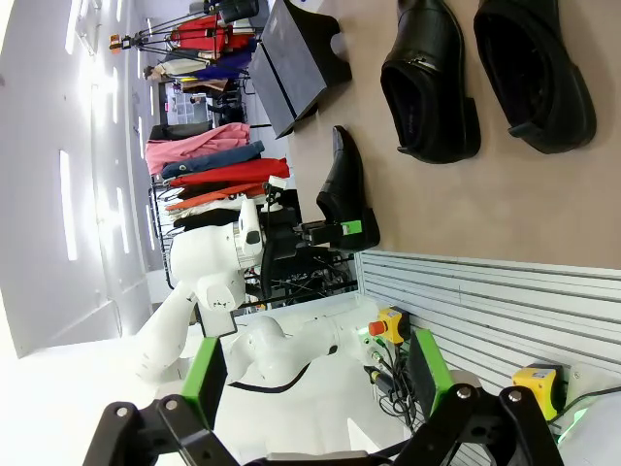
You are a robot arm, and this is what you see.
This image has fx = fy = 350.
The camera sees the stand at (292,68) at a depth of seventy-five centimetres.
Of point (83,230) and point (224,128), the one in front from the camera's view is point (224,128).
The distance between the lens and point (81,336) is three hundred twelve centimetres.
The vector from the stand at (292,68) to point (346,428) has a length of one hundred twenty-six centimetres.
